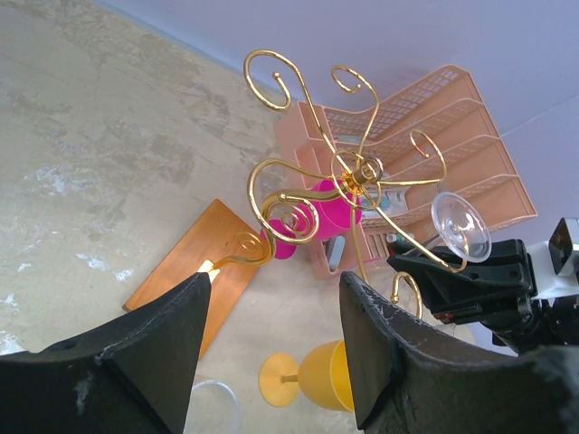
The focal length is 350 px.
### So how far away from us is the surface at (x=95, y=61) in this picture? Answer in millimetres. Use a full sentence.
From the viewpoint of this photo, the surface at (x=95, y=61) is 552 mm away.

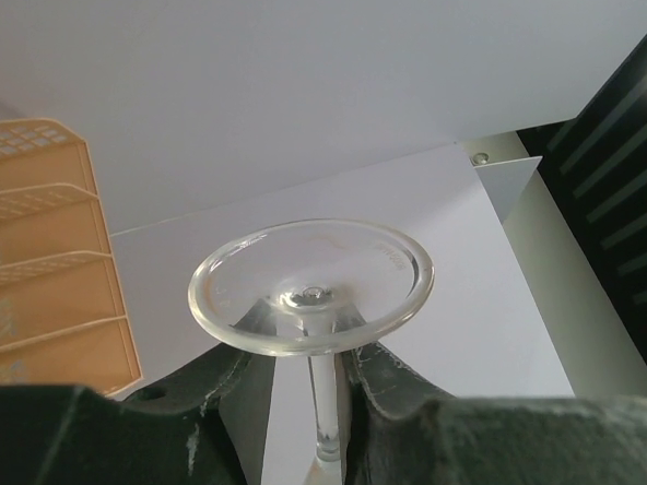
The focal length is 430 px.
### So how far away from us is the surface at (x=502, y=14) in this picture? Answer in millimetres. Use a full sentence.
From the viewpoint of this photo, the surface at (x=502, y=14) is 605 mm away.

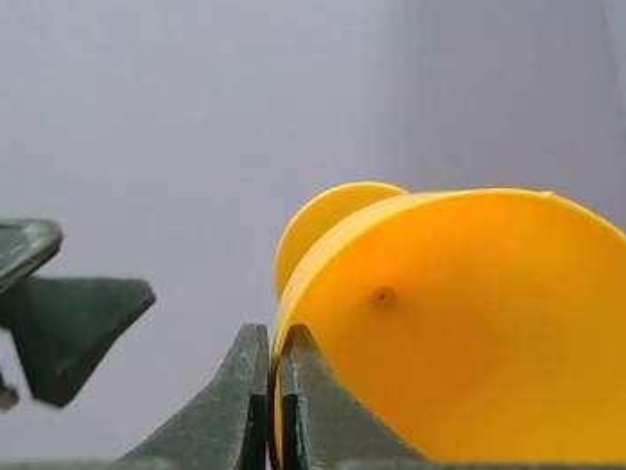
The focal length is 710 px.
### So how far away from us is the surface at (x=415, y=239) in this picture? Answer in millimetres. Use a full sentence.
From the viewpoint of this photo, the surface at (x=415, y=239) is 171 mm away.

